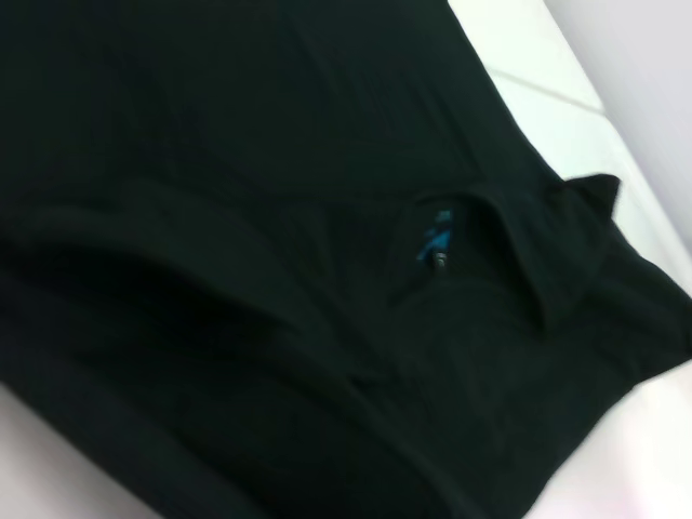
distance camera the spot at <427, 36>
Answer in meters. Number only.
0.513
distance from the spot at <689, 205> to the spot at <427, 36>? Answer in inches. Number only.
18.9
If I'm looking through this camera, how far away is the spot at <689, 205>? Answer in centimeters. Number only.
81.3
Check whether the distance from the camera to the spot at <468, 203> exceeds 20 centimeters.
Yes
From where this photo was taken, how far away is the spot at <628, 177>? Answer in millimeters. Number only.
783
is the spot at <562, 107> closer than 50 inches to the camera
Yes
